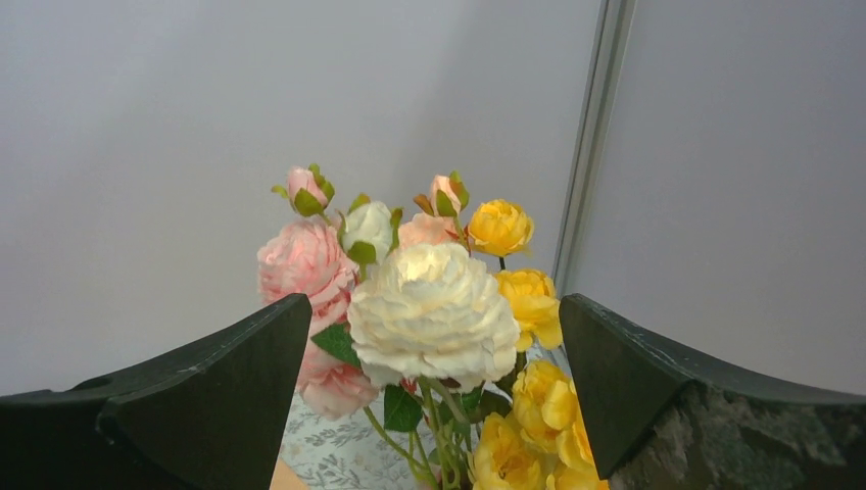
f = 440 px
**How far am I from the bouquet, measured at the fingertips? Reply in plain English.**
The distance from the fingertips to the bouquet is 4.5 cm.

